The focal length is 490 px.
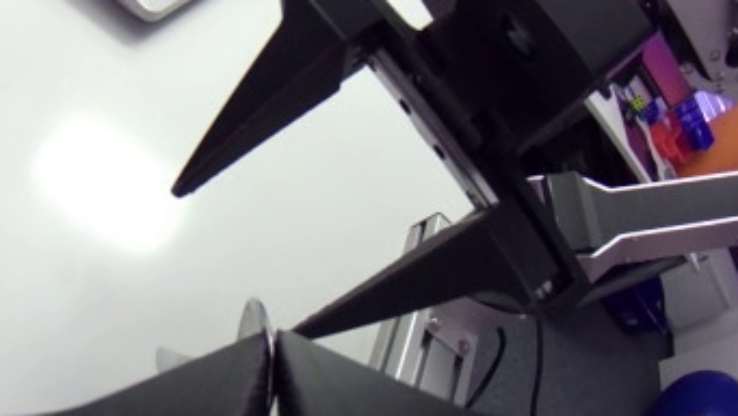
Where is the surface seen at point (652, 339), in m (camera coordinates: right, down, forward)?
(1.960, 0.841, 2.846)

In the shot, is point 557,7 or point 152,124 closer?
point 557,7

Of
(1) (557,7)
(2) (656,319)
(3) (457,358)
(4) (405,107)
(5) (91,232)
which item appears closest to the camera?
(1) (557,7)

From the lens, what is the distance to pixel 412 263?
15.0 centimetres

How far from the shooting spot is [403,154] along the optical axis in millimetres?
518

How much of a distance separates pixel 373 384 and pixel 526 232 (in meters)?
0.11

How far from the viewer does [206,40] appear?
403 mm

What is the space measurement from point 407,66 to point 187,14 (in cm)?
32.4

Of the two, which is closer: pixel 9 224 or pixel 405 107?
pixel 405 107

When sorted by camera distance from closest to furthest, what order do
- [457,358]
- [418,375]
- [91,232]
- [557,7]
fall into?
[557,7] → [91,232] → [418,375] → [457,358]

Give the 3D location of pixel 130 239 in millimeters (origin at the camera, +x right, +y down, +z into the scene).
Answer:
(-152, 20, 288)

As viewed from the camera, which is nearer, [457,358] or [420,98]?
[420,98]

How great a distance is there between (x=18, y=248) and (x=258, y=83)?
198 millimetres

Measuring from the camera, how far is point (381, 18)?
0.16 m

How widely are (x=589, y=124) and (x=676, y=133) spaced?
0.41m

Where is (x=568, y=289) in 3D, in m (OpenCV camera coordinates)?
(0.072, 0.028, 0.163)

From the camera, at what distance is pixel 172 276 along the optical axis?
0.977 feet

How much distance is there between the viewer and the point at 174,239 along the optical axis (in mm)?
309

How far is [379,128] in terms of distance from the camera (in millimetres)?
512

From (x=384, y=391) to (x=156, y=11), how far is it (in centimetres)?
36.8

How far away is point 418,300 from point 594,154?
1.86 meters

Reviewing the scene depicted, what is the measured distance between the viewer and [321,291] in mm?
374

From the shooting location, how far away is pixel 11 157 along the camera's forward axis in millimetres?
251
